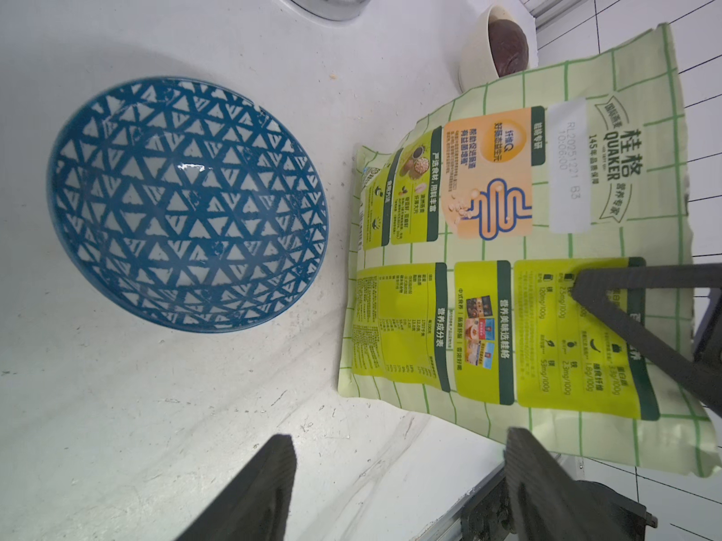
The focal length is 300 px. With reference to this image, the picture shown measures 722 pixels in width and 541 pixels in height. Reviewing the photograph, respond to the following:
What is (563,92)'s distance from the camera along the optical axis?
150 mm

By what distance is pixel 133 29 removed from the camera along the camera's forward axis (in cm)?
18.9

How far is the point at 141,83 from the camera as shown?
0.461 ft

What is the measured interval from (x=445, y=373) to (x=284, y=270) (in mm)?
115

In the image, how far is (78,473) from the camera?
0.16 meters

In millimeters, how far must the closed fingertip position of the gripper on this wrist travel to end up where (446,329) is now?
87

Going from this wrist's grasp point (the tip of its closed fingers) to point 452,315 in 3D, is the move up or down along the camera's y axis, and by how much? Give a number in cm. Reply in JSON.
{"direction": "up", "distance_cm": 2.7}

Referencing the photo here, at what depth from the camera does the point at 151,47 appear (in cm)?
19.4

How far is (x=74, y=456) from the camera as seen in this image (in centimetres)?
16.3

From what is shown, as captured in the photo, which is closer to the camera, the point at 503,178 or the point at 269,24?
the point at 503,178

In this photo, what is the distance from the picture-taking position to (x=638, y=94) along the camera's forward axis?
13.1cm

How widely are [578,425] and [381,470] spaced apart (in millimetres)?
204

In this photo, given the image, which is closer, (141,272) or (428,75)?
(141,272)

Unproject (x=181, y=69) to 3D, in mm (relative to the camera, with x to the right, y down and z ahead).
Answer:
(-113, -120, 203)

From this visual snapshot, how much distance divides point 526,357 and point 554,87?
0.434ft

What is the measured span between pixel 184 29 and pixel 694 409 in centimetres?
32.8

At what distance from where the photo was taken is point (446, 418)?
0.17 m

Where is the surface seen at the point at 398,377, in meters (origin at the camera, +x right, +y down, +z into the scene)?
(0.025, 0.066, 0.198)

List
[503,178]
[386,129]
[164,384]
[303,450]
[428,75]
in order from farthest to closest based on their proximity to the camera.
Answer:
[428,75], [386,129], [303,450], [164,384], [503,178]

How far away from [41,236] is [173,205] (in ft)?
0.19

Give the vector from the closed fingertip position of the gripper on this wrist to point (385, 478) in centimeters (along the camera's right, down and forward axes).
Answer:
(1.6, 13.2, 18.8)

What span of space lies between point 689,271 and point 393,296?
14.1 centimetres

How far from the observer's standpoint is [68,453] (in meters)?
0.16

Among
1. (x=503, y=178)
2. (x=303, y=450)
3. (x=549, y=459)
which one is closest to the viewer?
(x=549, y=459)

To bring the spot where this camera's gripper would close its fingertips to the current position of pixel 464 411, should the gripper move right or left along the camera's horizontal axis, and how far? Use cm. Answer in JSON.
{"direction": "right", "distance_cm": 4.9}

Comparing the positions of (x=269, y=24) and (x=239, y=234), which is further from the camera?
(x=269, y=24)

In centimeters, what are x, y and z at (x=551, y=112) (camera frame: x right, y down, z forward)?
(10.0, -7.7, 15.1)
